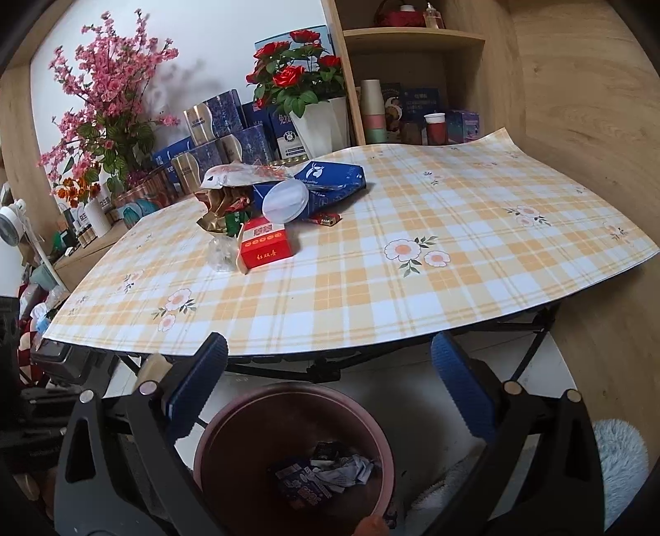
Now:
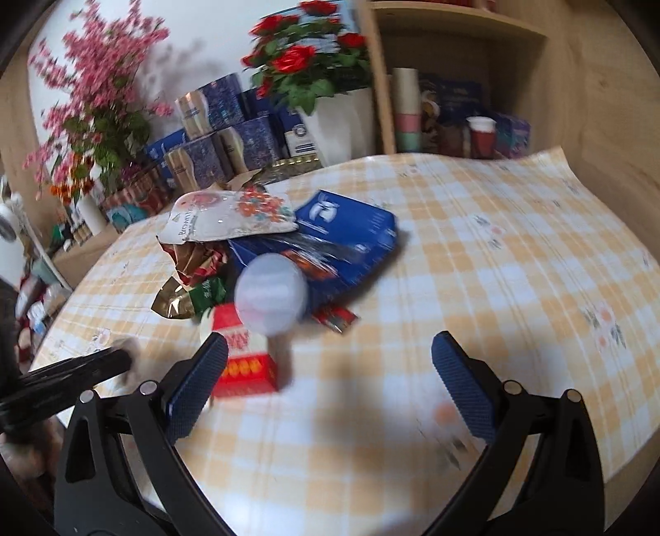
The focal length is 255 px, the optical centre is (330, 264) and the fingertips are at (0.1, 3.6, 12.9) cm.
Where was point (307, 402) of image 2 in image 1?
[312, 255]
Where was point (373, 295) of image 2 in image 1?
[350, 209]
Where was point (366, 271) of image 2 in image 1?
[345, 193]
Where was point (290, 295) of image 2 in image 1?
[300, 195]
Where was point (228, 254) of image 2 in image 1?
[250, 197]
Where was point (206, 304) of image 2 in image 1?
[235, 225]
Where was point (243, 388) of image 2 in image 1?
[269, 252]
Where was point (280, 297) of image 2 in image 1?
[294, 198]
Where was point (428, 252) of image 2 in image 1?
[387, 189]
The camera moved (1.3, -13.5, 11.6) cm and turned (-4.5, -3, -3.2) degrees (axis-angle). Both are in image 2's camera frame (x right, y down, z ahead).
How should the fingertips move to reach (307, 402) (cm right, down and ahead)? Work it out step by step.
Match in image 1: (312, 255)
Lens distortion: too large to triangulate
Depth by eye ≈ 16.8 cm
Right of the camera ≈ -1.7 cm
Down from the camera ≈ 10.2 cm
From the fingertips = (right, down, depth) − fingertips = (-1.7, 10.2, 16.8) − (0.1, 3.6, 12.9) = (-1.8, 6.6, 3.9) cm
If I closed now, would that point be between the fingertips? no
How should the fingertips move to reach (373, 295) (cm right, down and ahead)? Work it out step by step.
Match in image 1: (350, 209)
Lens distortion: small
Without the rotation = (350, 209) rotated by (4.5, 3, 3.2) degrees = (368, 189)
Parallax in y = 189 − 295 = -106 px
Pixels from centre = 189 − 264 = -75 px
Depth = (focal length × move down − pixels from centre × move ahead) ÷ parallax = (255 × (-13.5) − (-75) × 11.6) ÷ (-106) = (-3442.5 − (-870)) ÷ (-106) = -2572.5 ÷ (-106) = 24.3 cm
Right of the camera = (x − centre x) × depth ÷ focal length = (373 − 330) × 24.3 ÷ 255 = 4.1 cm
Down from the camera = (y − centre y) × depth ÷ focal length = (295 − 264) × 24.3 ÷ 255 = 3.0 cm
From the fingertips = (right, down, depth) − fingertips = (4.1, 3.0, 24.3) − (0.1, 3.6, 12.9) = (4.0, -0.6, 11.4) cm
If I closed now, would that point be between the fingertips? no
